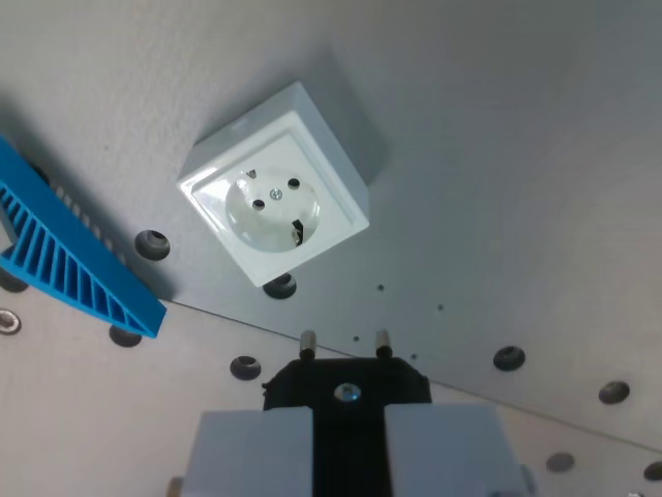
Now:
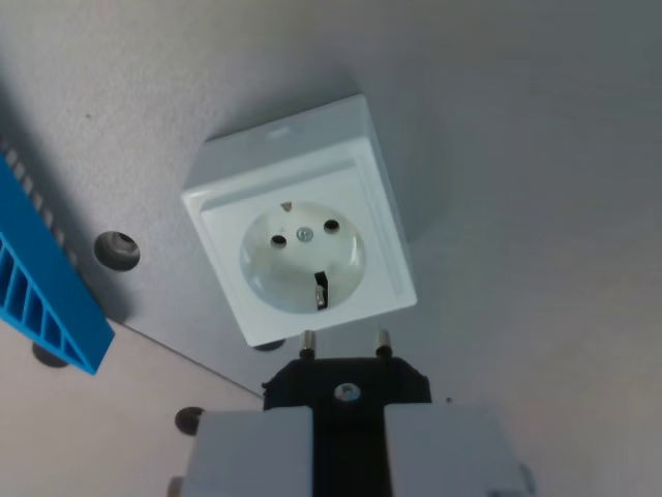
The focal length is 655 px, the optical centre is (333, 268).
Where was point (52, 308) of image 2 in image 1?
[112, 293]
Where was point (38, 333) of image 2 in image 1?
[107, 315]
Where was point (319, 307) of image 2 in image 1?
[296, 244]
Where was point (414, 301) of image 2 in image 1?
[367, 225]
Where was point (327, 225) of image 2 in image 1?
[290, 183]
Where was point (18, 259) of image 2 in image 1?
[79, 261]
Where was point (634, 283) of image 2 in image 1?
[558, 175]
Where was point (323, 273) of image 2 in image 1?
[298, 221]
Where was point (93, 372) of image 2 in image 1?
[154, 336]
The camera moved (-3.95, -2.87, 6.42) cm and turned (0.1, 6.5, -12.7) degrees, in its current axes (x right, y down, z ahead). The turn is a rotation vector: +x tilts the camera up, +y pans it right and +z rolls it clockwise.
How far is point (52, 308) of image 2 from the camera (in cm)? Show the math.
Same point in image 1: (112, 293)
Lens distortion: small
With the camera's turn undone = (112, 293) rotated by (-0.1, -6.5, 12.7) degrees = (26, 235)
Parallax in y = 235 - 308 = -73 px
Pixels from centre = 235 - 268 = -33 px
Depth = (focal length * move down - pixels from centre * move ahead) / parallax = (655 * (-2.87) - (-33) * 6.42) / (-73) = (-1879.85 - (-211.86)) / (-73) = -1667.99 / (-73) = 22.8 cm
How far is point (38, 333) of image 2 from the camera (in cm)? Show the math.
Same point in image 1: (107, 315)
Lens distortion: small
With the camera's turn undone = (107, 315) rotated by (-0.1, -6.5, 12.7) degrees = (15, 257)
Parallax in y = 257 - 333 = -76 px
Pixels from centre = 257 - 268 = -11 px
Depth = (focal length * move down - pixels from centre * move ahead) / parallax = (655 * (-2.87) - (-11) * 6.42) / (-76) = (-1879.85 - (-70.62)) / (-76) = -1809.23 / (-76) = 23.8 cm
